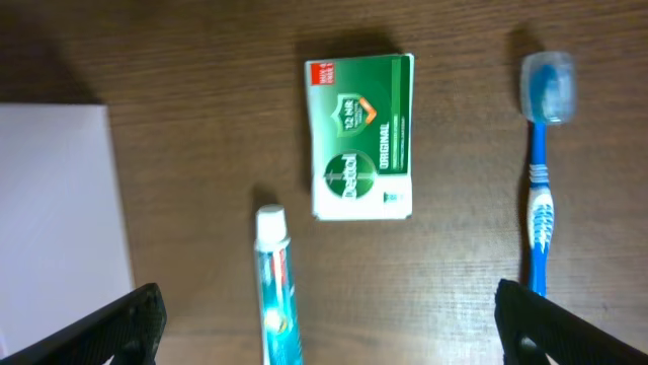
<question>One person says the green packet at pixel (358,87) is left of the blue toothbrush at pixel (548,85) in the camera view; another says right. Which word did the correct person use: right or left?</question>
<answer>Left</answer>
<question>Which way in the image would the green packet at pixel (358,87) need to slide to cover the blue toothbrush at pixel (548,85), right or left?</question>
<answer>Right</answer>
